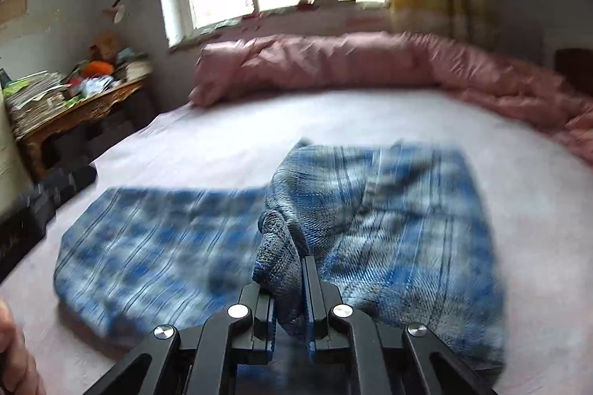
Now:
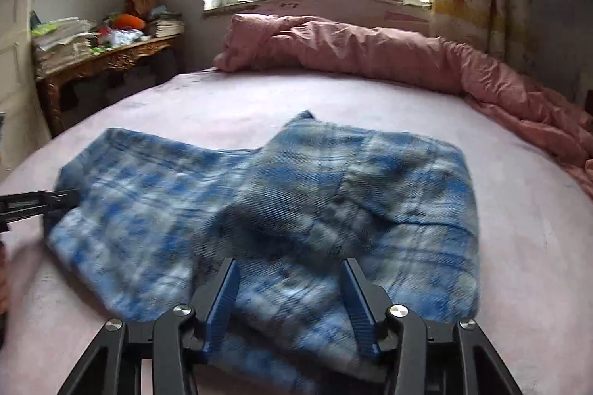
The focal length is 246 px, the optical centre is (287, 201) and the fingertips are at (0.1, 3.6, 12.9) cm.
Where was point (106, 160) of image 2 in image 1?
[112, 219]
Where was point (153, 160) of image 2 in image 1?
[162, 212]
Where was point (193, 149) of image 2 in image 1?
[199, 194]
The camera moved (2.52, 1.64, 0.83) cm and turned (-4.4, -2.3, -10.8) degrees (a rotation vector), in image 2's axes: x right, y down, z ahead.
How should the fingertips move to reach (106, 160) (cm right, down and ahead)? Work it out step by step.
Match in image 1: (112, 219)
Lens distortion: too large to triangulate
Depth ≈ 24.2 cm
Right of the camera ≈ -22.5 cm
Down from the camera ≈ -5.2 cm
From the fingertips = (right, down, depth) - fingertips = (-22.5, -5.2, 24.2) - (0.1, 3.6, 12.9) = (-22.6, -8.8, 11.3) cm
Between the fingers? no
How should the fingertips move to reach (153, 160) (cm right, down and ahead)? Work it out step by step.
Match in image 1: (162, 212)
Lens distortion: too large to triangulate
Depth ≈ 24.2 cm
Right of the camera ≈ -14.9 cm
Down from the camera ≈ -4.6 cm
From the fingertips = (right, down, depth) - fingertips = (-14.9, -4.6, 24.2) - (0.1, 3.6, 12.9) = (-15.0, -8.2, 11.3) cm
Between the fingers? no
